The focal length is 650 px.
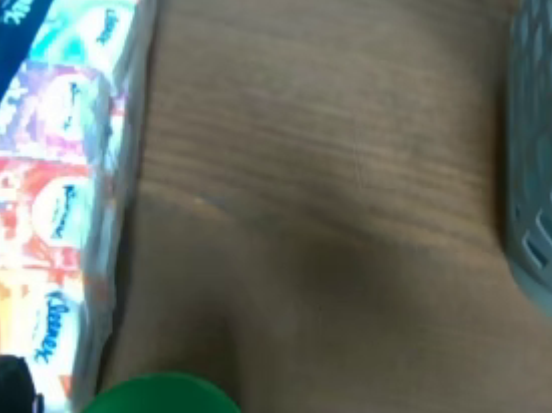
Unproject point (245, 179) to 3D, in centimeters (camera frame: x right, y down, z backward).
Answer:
(-1.6, -1.6, -37.4)

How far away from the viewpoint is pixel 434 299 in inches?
13.62

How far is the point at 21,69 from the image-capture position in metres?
0.325

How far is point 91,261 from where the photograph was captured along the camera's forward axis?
0.299m

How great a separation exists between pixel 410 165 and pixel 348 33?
0.366 feet

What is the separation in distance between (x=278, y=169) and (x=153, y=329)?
113 mm

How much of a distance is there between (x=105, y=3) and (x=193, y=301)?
0.166 meters

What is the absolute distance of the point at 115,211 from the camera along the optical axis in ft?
1.093

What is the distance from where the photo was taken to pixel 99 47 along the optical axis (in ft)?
1.113

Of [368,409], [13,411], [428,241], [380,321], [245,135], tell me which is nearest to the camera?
[13,411]

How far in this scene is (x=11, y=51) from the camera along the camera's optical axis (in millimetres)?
332

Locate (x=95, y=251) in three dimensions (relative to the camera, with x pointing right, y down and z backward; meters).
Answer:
(-0.079, 0.019, -0.302)

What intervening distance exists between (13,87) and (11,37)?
34 millimetres

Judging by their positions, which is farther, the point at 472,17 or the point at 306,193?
the point at 472,17

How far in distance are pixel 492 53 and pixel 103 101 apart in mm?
267

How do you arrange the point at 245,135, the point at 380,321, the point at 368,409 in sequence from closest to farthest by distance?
the point at 368,409 → the point at 380,321 → the point at 245,135

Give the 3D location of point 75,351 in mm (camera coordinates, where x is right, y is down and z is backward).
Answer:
(-77, 57, -271)

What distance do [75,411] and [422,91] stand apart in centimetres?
27.5

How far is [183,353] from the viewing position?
32.4 centimetres

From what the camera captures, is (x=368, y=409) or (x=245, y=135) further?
(x=245, y=135)

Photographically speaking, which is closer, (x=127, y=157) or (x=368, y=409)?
(x=368, y=409)

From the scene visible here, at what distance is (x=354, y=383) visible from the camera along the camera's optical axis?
32.1 cm

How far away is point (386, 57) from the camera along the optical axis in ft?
1.413
